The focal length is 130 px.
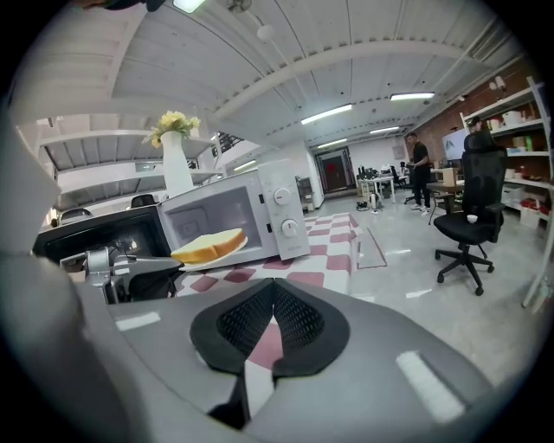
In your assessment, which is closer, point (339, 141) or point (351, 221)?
point (351, 221)

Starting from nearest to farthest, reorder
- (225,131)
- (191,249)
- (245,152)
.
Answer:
(191,249) → (225,131) → (245,152)

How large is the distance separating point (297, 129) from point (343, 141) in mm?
2207

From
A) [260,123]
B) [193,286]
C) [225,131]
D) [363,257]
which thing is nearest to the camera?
[193,286]

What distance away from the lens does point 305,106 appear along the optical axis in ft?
8.506

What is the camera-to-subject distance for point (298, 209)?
0.980 feet

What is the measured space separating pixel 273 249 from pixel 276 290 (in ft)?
0.825

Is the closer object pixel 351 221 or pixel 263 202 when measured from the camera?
pixel 263 202

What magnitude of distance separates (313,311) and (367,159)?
20.064 feet

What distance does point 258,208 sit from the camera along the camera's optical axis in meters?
0.332

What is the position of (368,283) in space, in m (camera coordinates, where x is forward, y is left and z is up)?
(0.969, -0.841, -0.626)

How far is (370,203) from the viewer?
316.2 cm

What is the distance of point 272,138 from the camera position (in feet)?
13.495

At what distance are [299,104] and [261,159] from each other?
2.752 metres

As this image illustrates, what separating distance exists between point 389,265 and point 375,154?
5.155 metres

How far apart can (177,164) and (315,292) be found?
1.646 ft

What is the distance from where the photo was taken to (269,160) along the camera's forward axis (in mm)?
4863

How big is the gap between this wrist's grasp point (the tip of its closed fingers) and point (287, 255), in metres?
0.221

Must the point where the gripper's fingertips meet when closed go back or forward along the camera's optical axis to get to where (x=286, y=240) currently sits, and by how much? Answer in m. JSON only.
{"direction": "forward", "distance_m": 0.206}

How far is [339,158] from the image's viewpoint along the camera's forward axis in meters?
4.977

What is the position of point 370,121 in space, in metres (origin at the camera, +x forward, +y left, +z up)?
(3.432, -3.311, 3.290)

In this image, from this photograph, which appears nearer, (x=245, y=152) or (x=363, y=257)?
(x=363, y=257)

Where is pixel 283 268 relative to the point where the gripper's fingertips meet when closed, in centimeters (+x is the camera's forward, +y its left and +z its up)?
(20.5, -2.5, -8.1)

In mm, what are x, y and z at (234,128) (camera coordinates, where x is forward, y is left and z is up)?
(2744, 1008, 2082)

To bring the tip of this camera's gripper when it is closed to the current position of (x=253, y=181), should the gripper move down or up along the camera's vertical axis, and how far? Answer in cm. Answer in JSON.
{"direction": "up", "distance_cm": 13.7}

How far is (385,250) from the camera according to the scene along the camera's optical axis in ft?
4.253

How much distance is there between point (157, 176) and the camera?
3.259 ft
